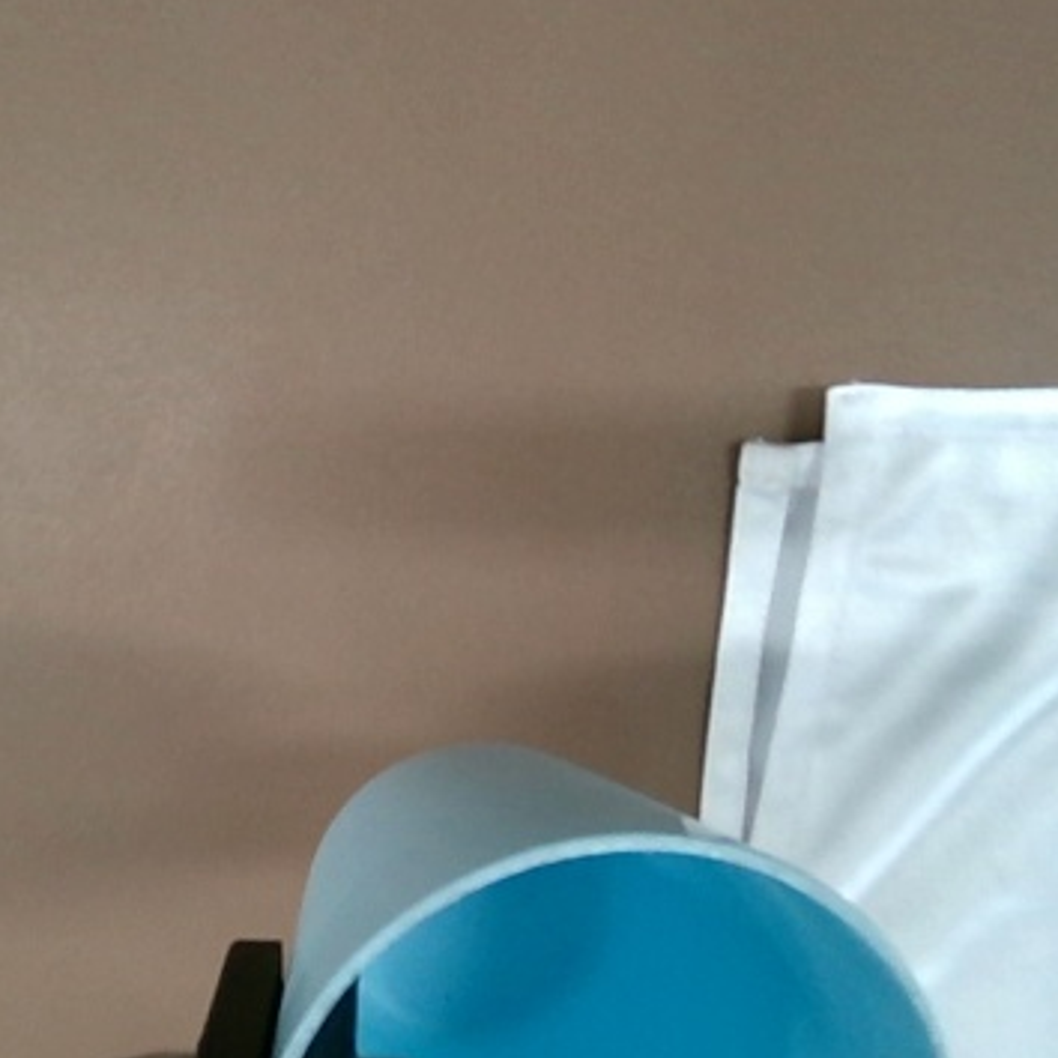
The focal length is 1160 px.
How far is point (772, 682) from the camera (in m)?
0.288
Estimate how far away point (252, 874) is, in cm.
29.8
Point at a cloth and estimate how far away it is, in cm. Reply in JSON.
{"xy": [1014, 694], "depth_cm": 28.6}
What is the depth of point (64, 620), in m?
0.290
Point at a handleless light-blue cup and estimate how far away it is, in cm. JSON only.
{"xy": [542, 936], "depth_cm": 21.0}
